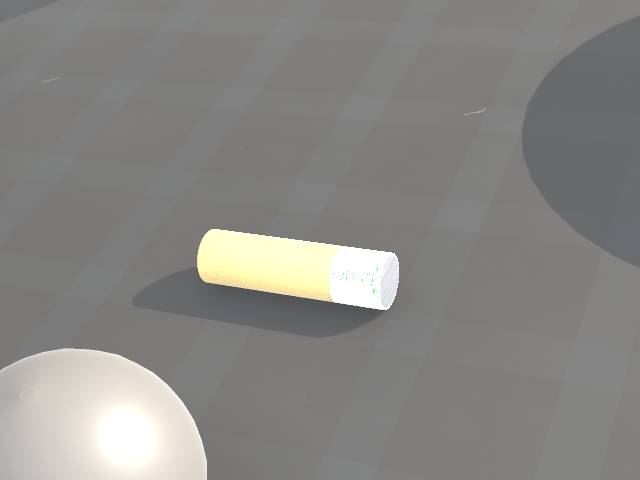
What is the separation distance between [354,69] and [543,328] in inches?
6.86

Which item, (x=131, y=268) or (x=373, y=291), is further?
(x=131, y=268)

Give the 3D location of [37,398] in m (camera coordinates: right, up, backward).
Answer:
(-0.064, -0.036, -0.246)

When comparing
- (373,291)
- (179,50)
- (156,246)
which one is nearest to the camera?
(373,291)

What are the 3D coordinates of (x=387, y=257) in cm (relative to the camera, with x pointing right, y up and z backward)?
(2.1, -0.5, -33.6)

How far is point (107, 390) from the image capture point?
25.1 centimetres

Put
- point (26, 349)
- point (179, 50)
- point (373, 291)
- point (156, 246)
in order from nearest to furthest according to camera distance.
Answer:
point (373, 291), point (26, 349), point (156, 246), point (179, 50)

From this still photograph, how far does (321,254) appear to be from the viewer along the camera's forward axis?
342mm

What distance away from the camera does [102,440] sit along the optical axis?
242 millimetres

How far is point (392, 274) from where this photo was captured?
34.2cm

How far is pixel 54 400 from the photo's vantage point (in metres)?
0.245

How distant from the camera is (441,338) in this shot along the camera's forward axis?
0.330 meters

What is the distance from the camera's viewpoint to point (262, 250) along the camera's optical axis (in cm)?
34.9

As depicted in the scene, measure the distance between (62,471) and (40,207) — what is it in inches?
7.97

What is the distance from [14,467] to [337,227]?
0.557 ft

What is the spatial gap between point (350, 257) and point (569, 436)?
0.088 metres

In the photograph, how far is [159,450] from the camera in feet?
0.817

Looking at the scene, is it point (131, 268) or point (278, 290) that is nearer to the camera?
point (278, 290)

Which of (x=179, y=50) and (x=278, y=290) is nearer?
(x=278, y=290)

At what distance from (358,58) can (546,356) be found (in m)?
0.193

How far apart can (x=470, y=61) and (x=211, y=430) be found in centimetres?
20.6

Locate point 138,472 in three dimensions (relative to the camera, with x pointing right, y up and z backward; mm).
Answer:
(-41, -52, -243)

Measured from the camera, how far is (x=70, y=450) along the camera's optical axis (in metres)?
0.239
